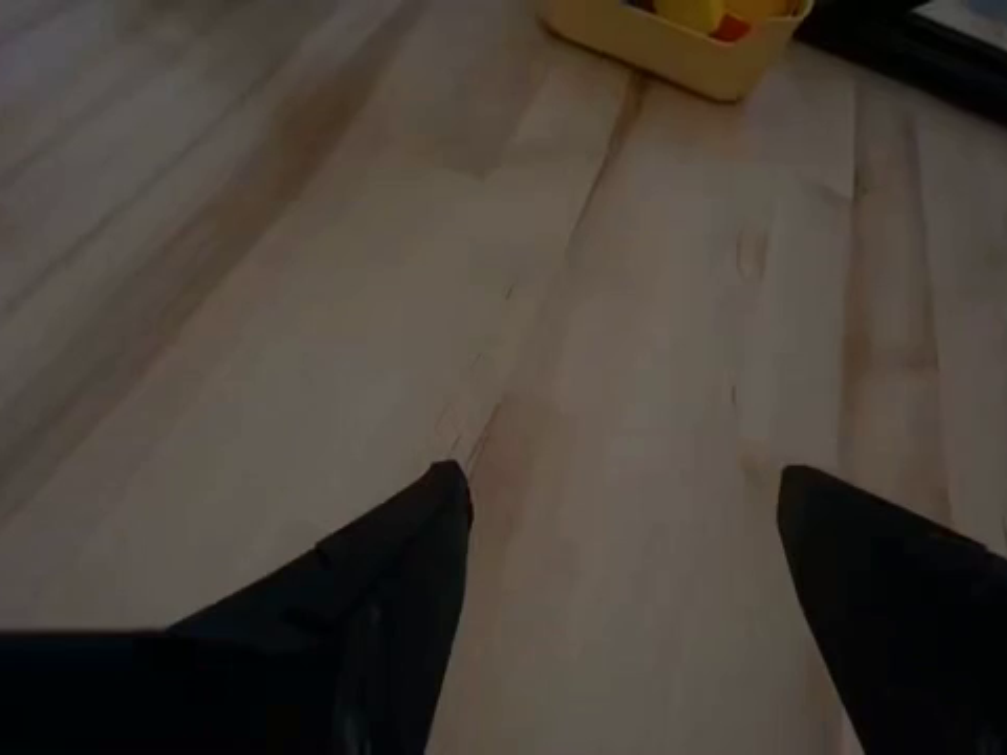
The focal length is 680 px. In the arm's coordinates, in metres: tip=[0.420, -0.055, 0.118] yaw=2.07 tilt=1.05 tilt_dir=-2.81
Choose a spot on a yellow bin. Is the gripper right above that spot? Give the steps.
Yellow bin: pixel (716, 66)
Going straight down, the gripper lands at: (504, 689)
Gap right in the picture ≈ 0.092 m
Gap up in the picture ≈ 0.323 m
Picture right, in the arm's axes = (cos(yaw), sin(yaw)) = (cos(2.07), sin(2.07)) = (-0.479, 0.878)
Picture up, in the arm's axes = (-sin(yaw), cos(yaw)) = (-0.878, -0.479)
Move = gap right × picture right + gap up × picture up = 0.092 × (-0.479, 0.878) + 0.323 × (-0.878, -0.479) = (-0.328, -0.074) m
New position = tip + move = (0.420, -0.055) + (-0.328, -0.074) = (0.092, -0.129) m
Length of the move = √((-0.328)² + (-0.074)²) = 0.336 m
Lined up (within 0.02 m)? 0.336 ≥ 0.02, so no
